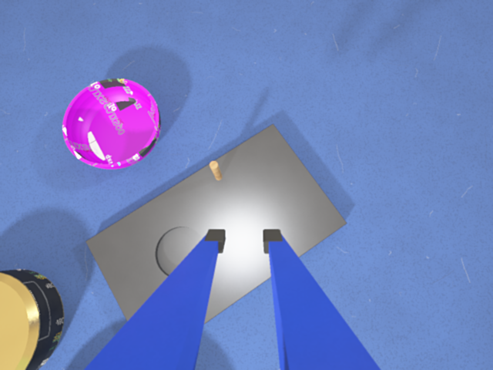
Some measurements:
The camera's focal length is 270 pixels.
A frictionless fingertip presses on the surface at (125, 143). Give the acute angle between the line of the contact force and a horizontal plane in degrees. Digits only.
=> 90
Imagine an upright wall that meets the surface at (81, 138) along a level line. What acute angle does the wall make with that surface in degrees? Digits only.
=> 29
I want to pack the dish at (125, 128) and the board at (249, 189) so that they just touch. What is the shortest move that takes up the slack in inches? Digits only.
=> 1.3
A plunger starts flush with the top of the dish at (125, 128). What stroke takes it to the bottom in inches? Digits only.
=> 0.8
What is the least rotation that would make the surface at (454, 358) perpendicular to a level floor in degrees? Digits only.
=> 90
